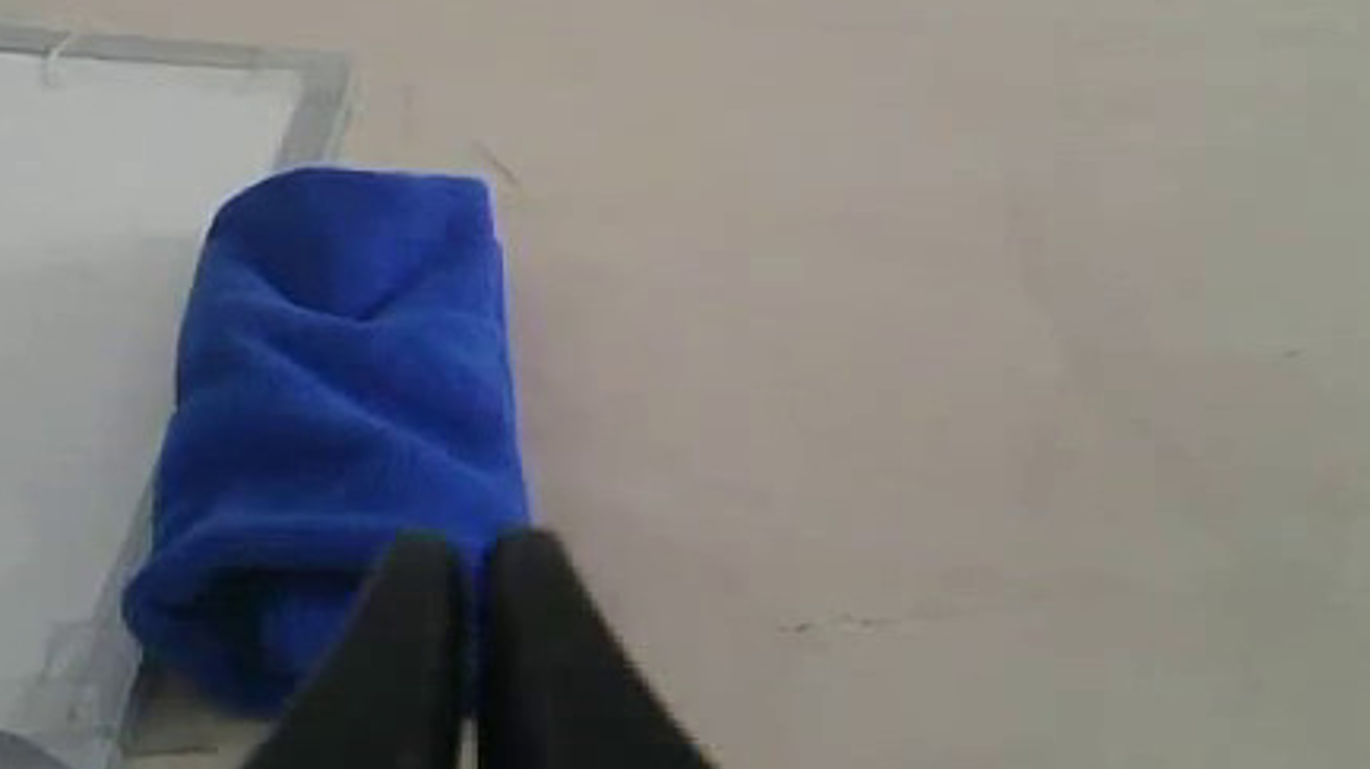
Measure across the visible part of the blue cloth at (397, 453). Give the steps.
Actual span: about 8.2 cm
Edge pixels: (176, 407), (523, 480)
Span in the image = sqrt((523 - 176)^2 + (480 - 407)^2) = 355 px
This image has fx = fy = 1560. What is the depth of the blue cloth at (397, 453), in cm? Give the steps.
Depth = focal length * actual span / span in the image = 1560 * 8.2 / 355 = 36.0 cm
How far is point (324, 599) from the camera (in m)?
0.323
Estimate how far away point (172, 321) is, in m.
0.426
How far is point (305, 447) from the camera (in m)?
0.334
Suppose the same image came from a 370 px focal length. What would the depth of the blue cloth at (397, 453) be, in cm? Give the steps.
Depth = focal length * actual span / span in the image = 370 * 8.2 / 355 = 8.5 cm
